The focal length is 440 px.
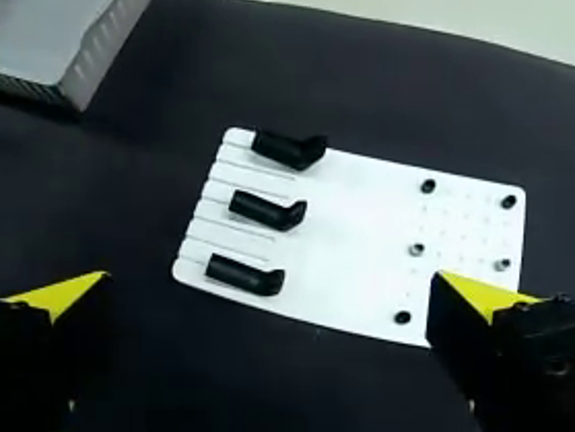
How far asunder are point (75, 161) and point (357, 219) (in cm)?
29.5

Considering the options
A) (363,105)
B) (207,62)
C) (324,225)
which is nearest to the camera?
(324,225)

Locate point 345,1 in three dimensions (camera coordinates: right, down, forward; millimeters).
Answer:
(217, -785, 1456)

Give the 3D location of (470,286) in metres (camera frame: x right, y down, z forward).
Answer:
(0.045, 0.019, 0.101)

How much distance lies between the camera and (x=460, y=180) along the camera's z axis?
0.38 m

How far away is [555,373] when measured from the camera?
0.206 ft

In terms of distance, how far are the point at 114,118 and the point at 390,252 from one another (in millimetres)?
315

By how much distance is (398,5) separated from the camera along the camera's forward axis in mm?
1417

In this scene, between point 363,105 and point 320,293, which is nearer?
point 320,293

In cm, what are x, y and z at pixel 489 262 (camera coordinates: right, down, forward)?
(17.4, 4.7, 35.3)

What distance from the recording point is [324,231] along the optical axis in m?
0.38

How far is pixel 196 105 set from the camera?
0.44 meters

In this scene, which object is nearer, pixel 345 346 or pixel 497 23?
pixel 345 346

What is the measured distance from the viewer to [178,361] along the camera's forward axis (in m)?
0.35

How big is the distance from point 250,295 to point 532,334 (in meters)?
0.30

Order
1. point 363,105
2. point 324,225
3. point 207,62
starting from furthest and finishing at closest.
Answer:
point 207,62 > point 363,105 > point 324,225

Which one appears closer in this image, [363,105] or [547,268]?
[547,268]

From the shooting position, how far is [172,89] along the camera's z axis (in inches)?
17.55

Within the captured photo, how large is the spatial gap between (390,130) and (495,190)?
0.12m

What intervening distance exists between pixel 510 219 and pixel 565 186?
0.258 feet

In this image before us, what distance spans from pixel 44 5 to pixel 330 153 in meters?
0.50

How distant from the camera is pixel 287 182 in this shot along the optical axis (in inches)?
15.51

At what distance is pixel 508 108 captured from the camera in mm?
406
